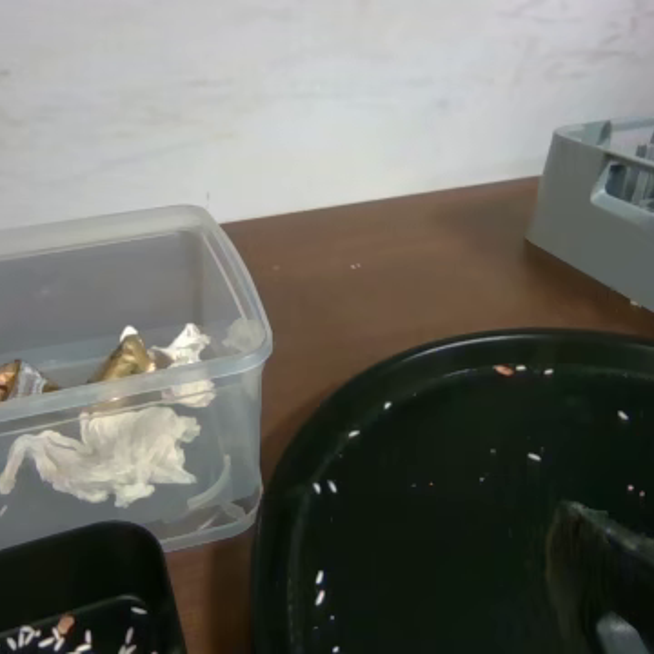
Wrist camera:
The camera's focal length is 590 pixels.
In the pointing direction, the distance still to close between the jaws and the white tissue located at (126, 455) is 6in.
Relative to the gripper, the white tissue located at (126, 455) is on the left.
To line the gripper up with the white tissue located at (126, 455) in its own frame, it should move 2in to the left and 4in down.
